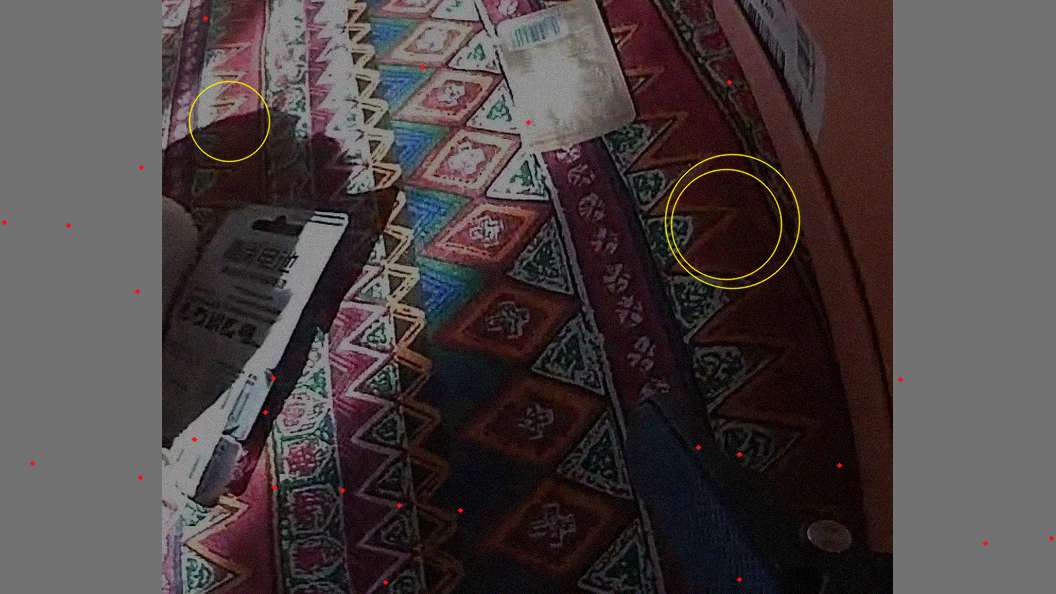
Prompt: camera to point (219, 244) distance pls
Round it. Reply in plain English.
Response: Its depth is about 30 centimetres.

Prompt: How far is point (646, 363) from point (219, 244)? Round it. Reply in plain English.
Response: I'd say 22 centimetres.

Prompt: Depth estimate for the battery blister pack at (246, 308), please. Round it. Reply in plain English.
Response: 28 centimetres from the camera.

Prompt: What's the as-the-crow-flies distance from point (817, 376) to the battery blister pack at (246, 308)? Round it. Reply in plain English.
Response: They're about 24 centimetres apart.

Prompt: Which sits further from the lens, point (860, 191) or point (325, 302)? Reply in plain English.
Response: That's point (325, 302).

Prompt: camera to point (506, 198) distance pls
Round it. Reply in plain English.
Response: Approximately 27 centimetres.

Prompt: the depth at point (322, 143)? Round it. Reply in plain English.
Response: Somewhere near 31 centimetres.

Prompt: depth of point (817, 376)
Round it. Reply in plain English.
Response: Somewhere near 20 centimetres.

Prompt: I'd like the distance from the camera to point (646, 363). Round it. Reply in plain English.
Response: It's 22 centimetres away.

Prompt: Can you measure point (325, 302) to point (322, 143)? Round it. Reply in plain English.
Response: About 9 centimetres, straight-line.

